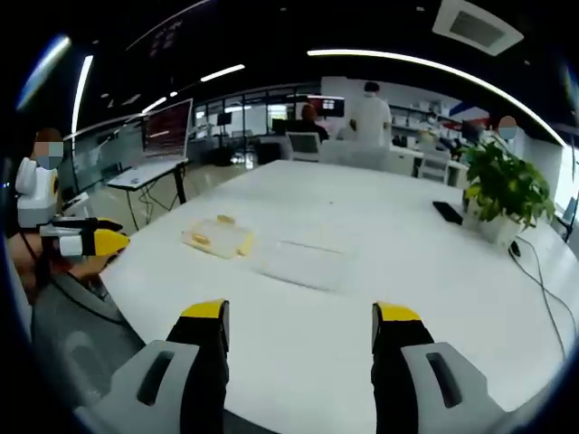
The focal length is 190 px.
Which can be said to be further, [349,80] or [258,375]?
[349,80]

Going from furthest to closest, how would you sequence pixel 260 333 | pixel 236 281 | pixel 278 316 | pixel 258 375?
pixel 236 281 → pixel 278 316 → pixel 260 333 → pixel 258 375

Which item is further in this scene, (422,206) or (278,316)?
(422,206)

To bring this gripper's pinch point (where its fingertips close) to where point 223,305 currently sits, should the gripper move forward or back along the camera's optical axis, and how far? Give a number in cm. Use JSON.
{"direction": "back", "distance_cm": 3.5}

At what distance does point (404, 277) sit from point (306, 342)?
220mm

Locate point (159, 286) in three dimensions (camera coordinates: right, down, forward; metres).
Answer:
(-0.260, 0.125, 0.277)

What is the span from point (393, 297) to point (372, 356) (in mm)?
118

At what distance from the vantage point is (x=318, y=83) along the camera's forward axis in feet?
15.02

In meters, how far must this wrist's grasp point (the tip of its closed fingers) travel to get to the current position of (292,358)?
0.14

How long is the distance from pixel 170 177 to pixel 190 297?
4367 mm

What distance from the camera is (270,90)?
4.64m

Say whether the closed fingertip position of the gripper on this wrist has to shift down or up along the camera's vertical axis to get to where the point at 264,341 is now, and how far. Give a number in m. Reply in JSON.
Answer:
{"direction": "down", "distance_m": 0.105}

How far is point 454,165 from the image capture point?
90.42 inches

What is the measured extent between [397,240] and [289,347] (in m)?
0.35

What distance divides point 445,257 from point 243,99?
5.96 metres

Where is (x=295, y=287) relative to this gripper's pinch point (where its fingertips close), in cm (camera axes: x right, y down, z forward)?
(-1.5, 5.7, 17.4)

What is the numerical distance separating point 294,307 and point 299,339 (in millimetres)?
55

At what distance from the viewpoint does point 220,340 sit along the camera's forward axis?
69mm

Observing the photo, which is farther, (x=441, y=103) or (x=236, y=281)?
(x=441, y=103)

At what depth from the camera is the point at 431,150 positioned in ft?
7.80

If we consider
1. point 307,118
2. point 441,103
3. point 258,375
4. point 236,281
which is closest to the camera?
point 258,375

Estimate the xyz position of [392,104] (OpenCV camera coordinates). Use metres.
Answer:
(2.754, -3.357, 4.341)

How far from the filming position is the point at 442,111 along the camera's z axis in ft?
12.68

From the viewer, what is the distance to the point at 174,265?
1.091ft

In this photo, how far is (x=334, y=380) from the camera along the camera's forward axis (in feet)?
0.54

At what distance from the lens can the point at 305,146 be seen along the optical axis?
228.9 cm

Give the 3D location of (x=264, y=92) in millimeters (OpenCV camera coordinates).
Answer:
(-952, -3693, 4628)
